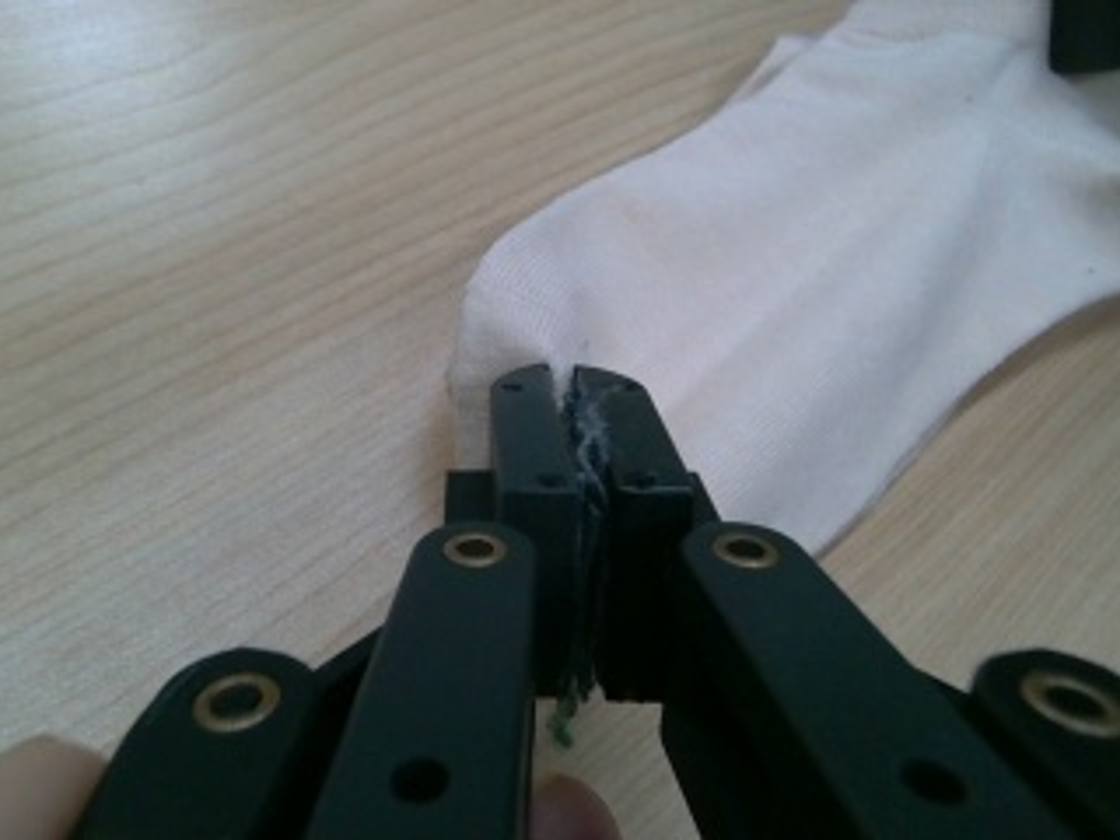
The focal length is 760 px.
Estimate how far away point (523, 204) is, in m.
0.156
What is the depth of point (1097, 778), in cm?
5.0
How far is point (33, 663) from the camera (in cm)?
10.1
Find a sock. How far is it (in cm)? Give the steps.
Location: (922, 194)
Edge pixels: (697, 126), (918, 441)
Size in pixels = sqrt((918 - 697)**2 + (441 - 126)**2) = 385 px
True size ~ 7.7 cm
Depth = focal length * true size / size in pixels = 760 * 7.7 / 385 = 15.2 cm
